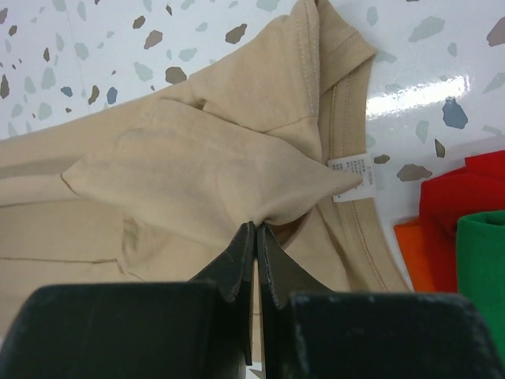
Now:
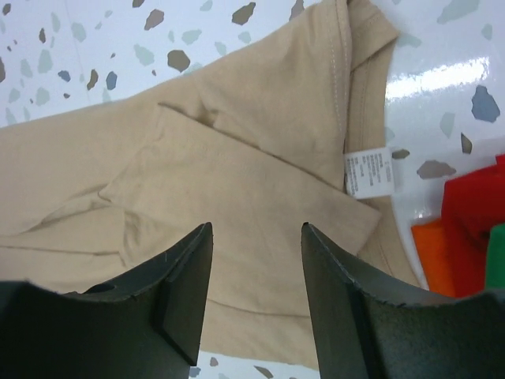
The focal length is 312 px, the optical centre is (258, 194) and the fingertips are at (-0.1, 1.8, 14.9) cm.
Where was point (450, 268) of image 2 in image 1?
[429, 263]
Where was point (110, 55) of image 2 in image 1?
[111, 72]
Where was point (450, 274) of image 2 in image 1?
[430, 268]
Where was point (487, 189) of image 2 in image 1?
[456, 186]
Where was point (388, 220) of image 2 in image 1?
[372, 221]
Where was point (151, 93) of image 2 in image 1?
[149, 97]
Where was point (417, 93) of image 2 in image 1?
[395, 104]
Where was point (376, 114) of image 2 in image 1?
[358, 123]
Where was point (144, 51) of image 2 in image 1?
[144, 68]
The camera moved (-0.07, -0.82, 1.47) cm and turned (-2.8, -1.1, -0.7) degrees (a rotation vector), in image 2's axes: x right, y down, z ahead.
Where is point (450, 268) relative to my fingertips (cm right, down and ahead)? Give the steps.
Same point in image 1: (429, 263)
Lens distortion: small
With the camera's turn undone = (429, 263) rotated by (2.8, 1.1, 0.7) degrees = (434, 250)
Shift in y = 250 - 268 = -18 px
Pixels from centre = 250 - 194 = 56 px
Depth = (focal length × move down - pixels from centre × move ahead) / shift = (312 × (-0.82) - 56 × 1.47) / (-18) = (-255.84 - 82.32) / (-18) = -338.16 / (-18) = 18.8 cm
Right of the camera ≈ 11.7 cm
Down from the camera ≈ 4.6 cm
Offset = (right, down, depth) - fingertips = (11.7, 4.6, 18.8) - (-0.1, 1.8, 14.9) = (11.8, 2.8, 3.9) cm
Would closing now pinch that exact spot? no
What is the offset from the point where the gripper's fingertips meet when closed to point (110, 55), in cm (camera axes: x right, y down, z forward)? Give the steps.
Same point in image 1: (111, 72)
Lens distortion: small
With the camera's turn undone = (111, 72) rotated by (2.8, 1.1, 0.7) degrees = (117, 53)
Shift in x = 117 - 110 = 7 px, too small to triangulate
Estimated depth ≈ 26.3 cm
Right of the camera ≈ -12.7 cm
Down from the camera ≈ -11.9 cm
Offset = (right, down, depth) - fingertips = (-12.7, -11.9, 26.3) - (-0.1, 1.8, 14.9) = (-12.6, -13.7, 11.4) cm
Would closing now pinch that exact spot? no
